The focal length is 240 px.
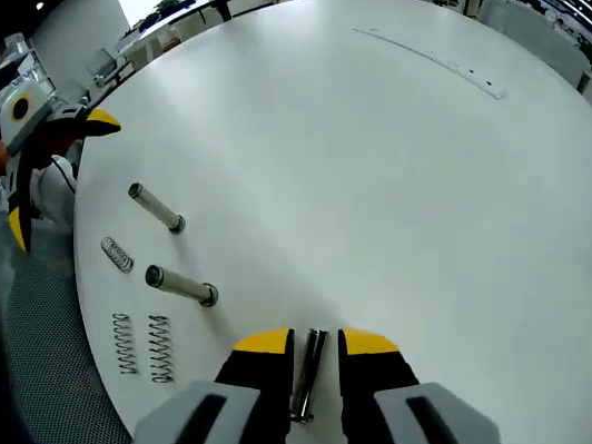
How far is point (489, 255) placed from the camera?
0.128 metres

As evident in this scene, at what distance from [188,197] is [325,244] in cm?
12.9

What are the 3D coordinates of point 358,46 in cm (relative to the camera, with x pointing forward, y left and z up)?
(28.4, -9.1, 27.7)

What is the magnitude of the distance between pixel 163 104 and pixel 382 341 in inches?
16.12

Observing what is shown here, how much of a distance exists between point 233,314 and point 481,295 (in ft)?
0.562

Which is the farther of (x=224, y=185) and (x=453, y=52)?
(x=453, y=52)

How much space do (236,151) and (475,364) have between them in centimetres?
26.1

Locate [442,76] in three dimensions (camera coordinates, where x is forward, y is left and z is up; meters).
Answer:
(0.227, -0.193, 0.200)

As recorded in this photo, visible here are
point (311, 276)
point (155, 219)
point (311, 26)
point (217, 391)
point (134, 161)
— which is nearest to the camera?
point (217, 391)

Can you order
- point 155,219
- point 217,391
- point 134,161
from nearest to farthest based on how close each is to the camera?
1. point 217,391
2. point 155,219
3. point 134,161

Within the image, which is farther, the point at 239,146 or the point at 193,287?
the point at 239,146

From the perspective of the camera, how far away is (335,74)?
9.79 inches

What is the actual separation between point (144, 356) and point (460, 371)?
0.234m

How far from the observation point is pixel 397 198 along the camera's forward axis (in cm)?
16.2

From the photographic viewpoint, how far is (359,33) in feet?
1.025

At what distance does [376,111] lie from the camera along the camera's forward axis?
0.676 feet

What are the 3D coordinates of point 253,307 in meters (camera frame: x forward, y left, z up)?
(0.146, 0.029, -0.056)

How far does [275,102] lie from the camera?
0.775 feet

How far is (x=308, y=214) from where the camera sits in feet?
0.554

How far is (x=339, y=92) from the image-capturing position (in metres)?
0.228

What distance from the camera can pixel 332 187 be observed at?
0.175 metres

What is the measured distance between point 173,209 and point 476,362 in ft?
0.886
